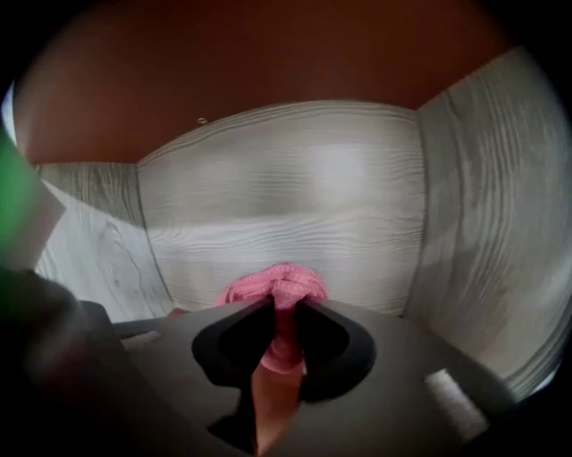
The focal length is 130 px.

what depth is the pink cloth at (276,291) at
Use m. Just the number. 0.10
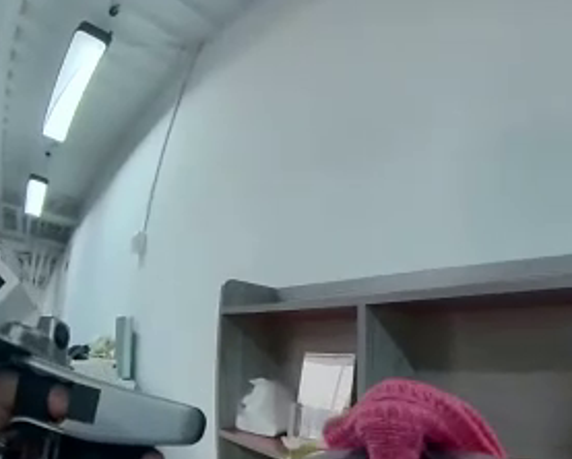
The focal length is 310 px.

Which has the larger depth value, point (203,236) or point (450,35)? point (203,236)
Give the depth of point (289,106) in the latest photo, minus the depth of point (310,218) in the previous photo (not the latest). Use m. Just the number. 0.79
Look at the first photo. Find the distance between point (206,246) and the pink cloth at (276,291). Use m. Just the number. 0.08
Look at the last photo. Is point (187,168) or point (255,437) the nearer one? point (255,437)
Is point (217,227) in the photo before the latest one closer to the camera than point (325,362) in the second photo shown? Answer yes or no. Yes.
